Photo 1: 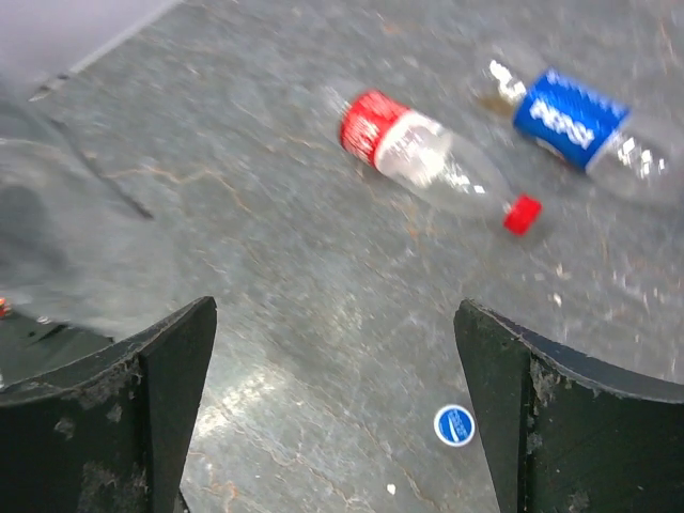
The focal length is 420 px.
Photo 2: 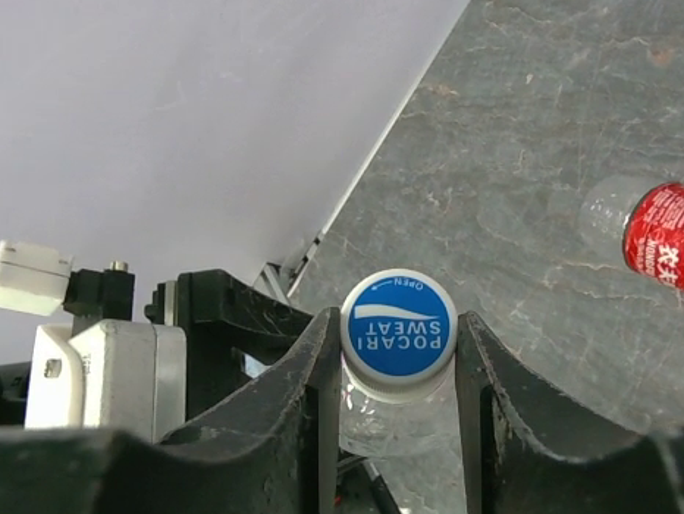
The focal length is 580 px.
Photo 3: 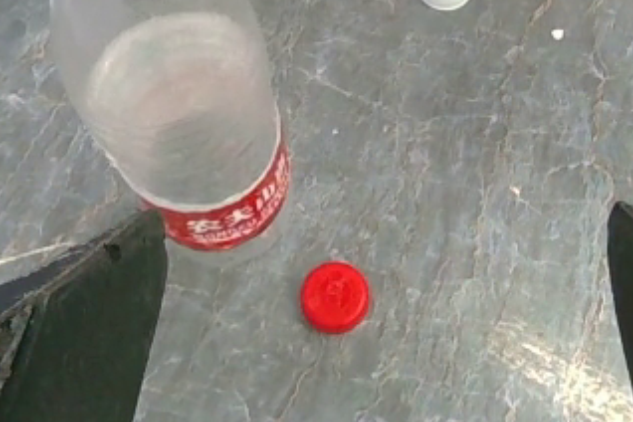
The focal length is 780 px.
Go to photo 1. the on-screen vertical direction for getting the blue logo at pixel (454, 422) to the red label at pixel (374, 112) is up
